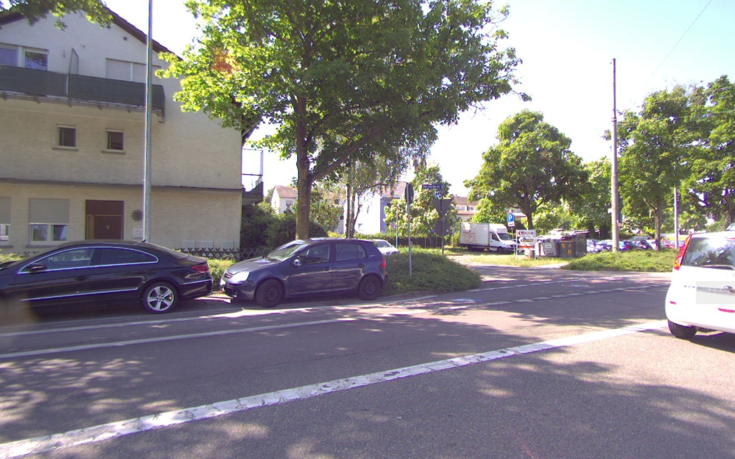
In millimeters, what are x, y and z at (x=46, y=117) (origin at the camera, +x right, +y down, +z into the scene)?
(-12051, -4045, 15532)

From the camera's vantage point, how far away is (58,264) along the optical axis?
7.45 meters

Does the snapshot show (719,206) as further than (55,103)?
Yes

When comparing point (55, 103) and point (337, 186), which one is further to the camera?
point (337, 186)

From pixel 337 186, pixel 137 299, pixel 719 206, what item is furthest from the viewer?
pixel 719 206

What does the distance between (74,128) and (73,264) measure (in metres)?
11.1

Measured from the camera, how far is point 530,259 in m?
24.3

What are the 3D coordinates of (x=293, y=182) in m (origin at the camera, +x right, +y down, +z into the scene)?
(-2.42, -1.48, 13.61)

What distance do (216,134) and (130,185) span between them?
3976 mm

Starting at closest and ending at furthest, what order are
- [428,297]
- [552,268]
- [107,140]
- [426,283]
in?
[428,297], [426,283], [107,140], [552,268]

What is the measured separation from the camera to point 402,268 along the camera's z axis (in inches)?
510

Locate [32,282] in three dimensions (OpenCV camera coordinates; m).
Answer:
(-5.81, 0.89, 7.19)

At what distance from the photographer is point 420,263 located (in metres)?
13.6

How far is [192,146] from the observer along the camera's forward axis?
17.6 m

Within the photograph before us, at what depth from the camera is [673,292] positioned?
5860 mm

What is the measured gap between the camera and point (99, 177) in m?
16.2

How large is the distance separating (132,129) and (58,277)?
11163 millimetres

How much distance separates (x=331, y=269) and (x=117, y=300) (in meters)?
4.40

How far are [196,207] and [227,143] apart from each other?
295 cm

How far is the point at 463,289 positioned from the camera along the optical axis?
12.0 metres

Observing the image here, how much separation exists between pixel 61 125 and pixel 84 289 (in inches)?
519

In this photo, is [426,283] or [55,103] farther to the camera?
[55,103]

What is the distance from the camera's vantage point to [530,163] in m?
25.4
